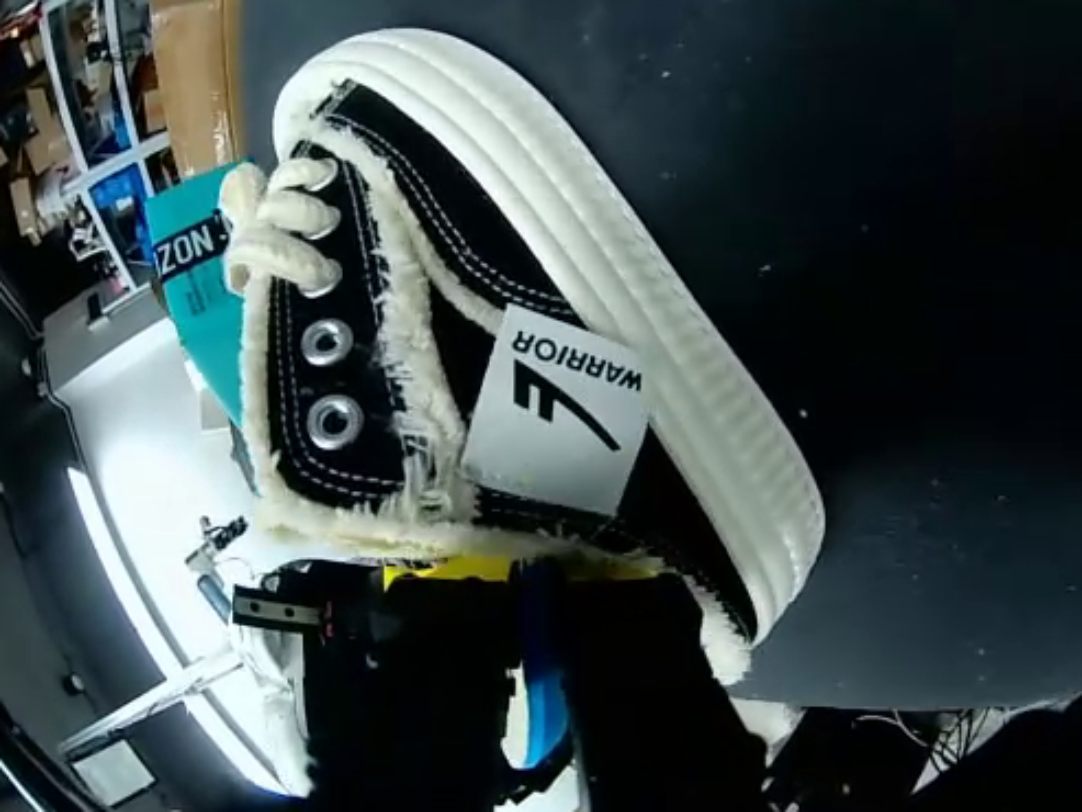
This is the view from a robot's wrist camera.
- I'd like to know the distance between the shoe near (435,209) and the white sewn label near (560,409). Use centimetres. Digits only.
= 5.5
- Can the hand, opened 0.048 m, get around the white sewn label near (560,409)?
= yes
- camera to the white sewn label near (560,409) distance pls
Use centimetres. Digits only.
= 9.0
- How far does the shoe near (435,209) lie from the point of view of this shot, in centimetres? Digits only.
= 10.4
